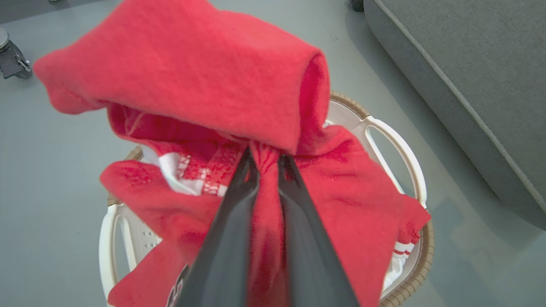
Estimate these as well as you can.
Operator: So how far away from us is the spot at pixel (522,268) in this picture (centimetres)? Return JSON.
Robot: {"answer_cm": 41.4}
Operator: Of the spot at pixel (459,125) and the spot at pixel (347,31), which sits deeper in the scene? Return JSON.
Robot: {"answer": "spot at pixel (347,31)"}
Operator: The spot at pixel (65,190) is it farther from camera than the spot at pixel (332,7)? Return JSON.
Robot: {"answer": false}
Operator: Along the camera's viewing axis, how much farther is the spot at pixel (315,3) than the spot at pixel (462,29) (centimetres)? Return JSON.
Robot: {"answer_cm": 23.0}
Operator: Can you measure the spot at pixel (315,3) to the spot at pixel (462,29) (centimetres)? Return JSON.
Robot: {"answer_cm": 33.8}
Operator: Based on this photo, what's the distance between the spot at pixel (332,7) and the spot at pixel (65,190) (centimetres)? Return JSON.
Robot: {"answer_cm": 65.1}
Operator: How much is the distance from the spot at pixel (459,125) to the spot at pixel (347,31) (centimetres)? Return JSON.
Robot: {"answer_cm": 30.3}
